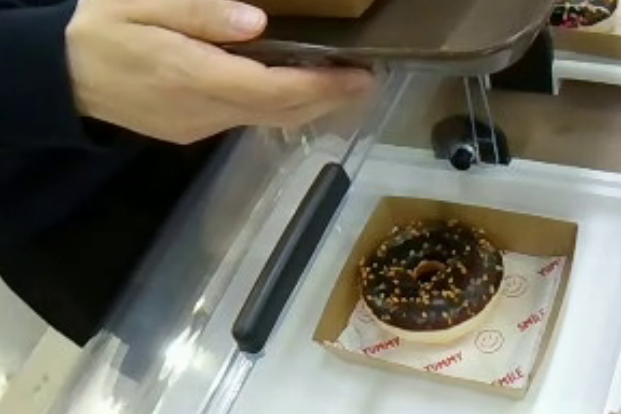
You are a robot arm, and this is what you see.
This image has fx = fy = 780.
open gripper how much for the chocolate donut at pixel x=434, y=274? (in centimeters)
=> Best guess: 9.1 centimeters.
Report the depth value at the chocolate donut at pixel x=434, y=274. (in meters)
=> Looks like 0.497 meters.
